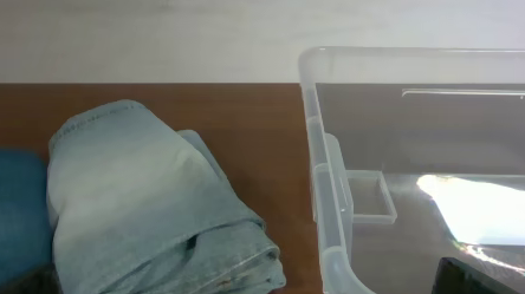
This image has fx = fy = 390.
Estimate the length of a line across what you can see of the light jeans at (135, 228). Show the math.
Physical size ≈ 14.9 cm
Edges: (55, 239), (253, 212)
Apparent size = √((253 − 55)² + (239 − 212)²) = 200 px
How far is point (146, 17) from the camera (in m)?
0.577
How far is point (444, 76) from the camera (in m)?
0.351
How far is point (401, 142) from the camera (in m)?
0.385
